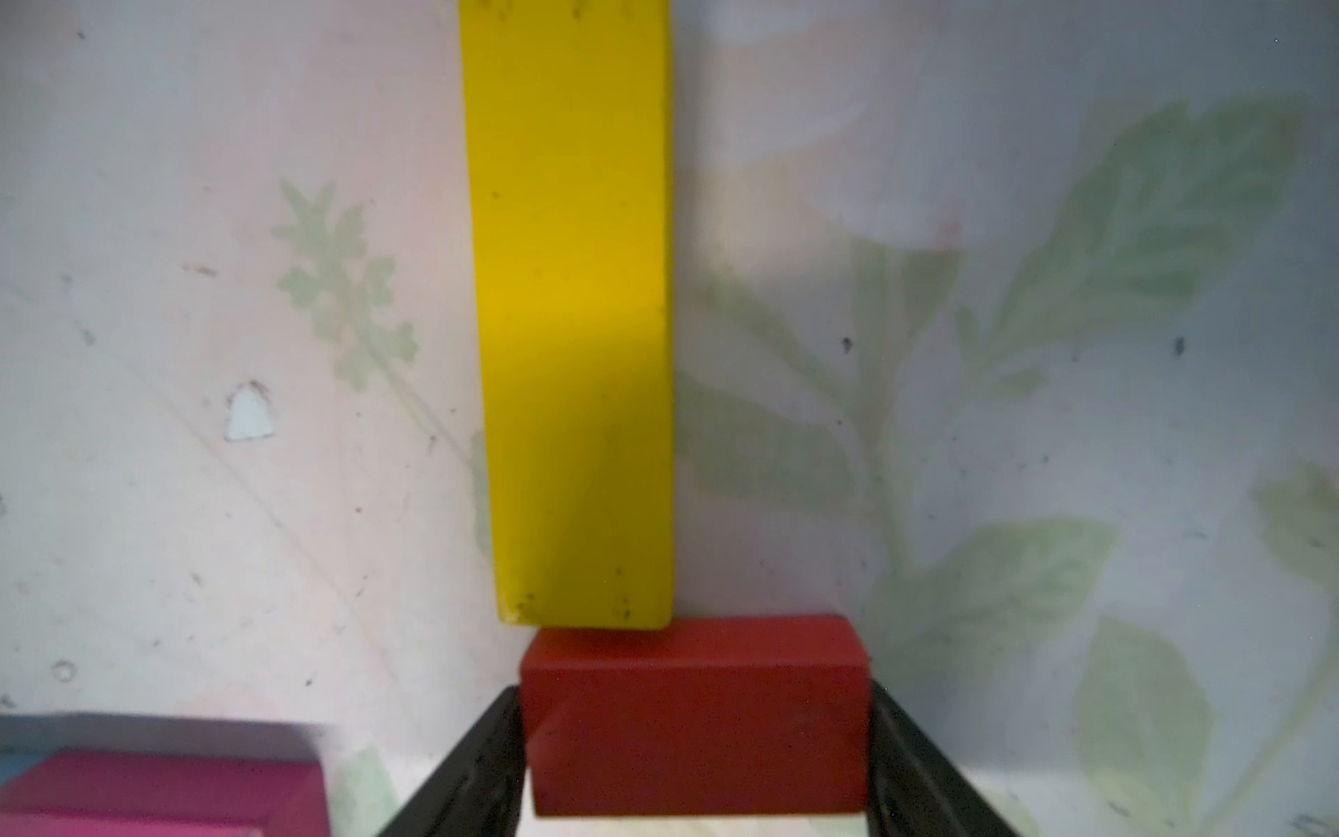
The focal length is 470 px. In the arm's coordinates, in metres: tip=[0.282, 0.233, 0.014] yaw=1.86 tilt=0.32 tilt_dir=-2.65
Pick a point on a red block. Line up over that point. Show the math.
Red block: pixel (695, 732)
Spot straight below the gripper: (674, 697)
Error right in the picture: about 0.005 m
Error up in the picture: about 0.007 m, after correcting for the viewing angle (in raw pixels, the point is below the landing spot)
Picture right, in the arm's axes = (cos(yaw), sin(yaw)) = (cos(1.86), sin(1.86)) = (-0.285, 0.958)
Picture up, in the arm's axes = (-sin(yaw), cos(yaw)) = (-0.958, -0.285)
Move = error right * picture right + error up * picture up = 0.005 * (-0.285, 0.958) + 0.007 * (-0.958, -0.285) = (-0.008, 0.003) m
Target = tip + move = (0.282, 0.233) + (-0.008, 0.003) = (0.274, 0.236) m
Distance to move = sqrt((-0.008)^2 + 0.003^2) = 0.009 m
Already lined up (within 0.02 m)? 0.009 < 0.02, so yes
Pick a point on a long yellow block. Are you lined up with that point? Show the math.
Long yellow block: pixel (571, 312)
Spot straight below the gripper: (674, 697)
Error right in the picture: about -0.015 m
Error up in the picture: about 0.070 m
Picture right, in the arm's axes = (cos(yaw), sin(yaw)) = (cos(1.86), sin(1.86)) = (-0.285, 0.958)
Picture up, in the arm's axes = (-sin(yaw), cos(yaw)) = (-0.958, -0.285)
Move = error right * picture right + error up * picture up = -0.015 * (-0.285, 0.958) + 0.070 * (-0.958, -0.285) = (-0.063, -0.034) m
Target = tip + move = (0.282, 0.233) + (-0.063, -0.034) = (0.219, 0.199) m
Distance to move = sqrt((-0.063)^2 + (-0.034)^2) = 0.072 m
Lined up (within 0.02 m)? 0.072 >= 0.02, so no
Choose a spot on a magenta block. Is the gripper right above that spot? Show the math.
Magenta block: pixel (160, 788)
Spot straight below the gripper: (674, 697)
Error right in the picture: about -0.107 m
Error up in the picture: about -0.019 m
Picture right, in the arm's axes = (cos(yaw), sin(yaw)) = (cos(1.86), sin(1.86)) = (-0.285, 0.958)
Picture up, in the arm's axes = (-sin(yaw), cos(yaw)) = (-0.958, -0.285)
Move = error right * picture right + error up * picture up = -0.107 * (-0.285, 0.958) + (-0.019) * (-0.958, -0.285) = (0.049, -0.097) m
Target = tip + move = (0.282, 0.233) + (0.049, -0.097) = (0.331, 0.136) m
Distance to move = sqrt(0.049^2 + (-0.097)^2) = 0.109 m
Lined up (within 0.02 m)? 0.109 >= 0.02, so no
